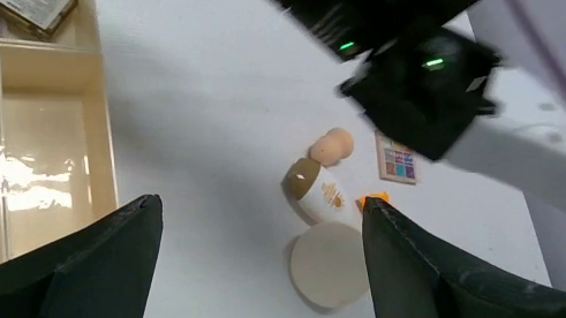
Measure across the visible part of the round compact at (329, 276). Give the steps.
Real size ≈ 8.9 cm
Edges: (321, 224), (334, 309)
Size in the image = √((334 − 321)² + (309 − 224)²) = 86 px
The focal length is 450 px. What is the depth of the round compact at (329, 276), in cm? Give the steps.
Distance = focal length × real size / size in the image = 450 × 8.9 / 86 = 46.6 cm
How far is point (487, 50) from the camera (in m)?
0.29
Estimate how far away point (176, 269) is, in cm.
41.8
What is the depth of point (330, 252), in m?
0.47
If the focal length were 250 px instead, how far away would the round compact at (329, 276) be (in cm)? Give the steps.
Distance = focal length × real size / size in the image = 250 × 8.9 / 86 = 25.9 cm
